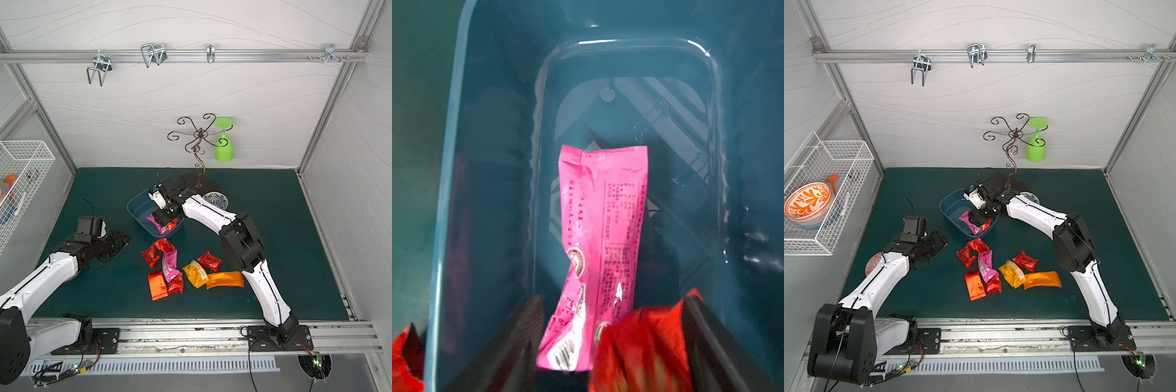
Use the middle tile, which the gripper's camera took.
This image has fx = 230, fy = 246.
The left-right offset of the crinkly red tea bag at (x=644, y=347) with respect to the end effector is 0.015 m to the right.
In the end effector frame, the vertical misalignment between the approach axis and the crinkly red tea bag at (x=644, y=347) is 0.020 m down.
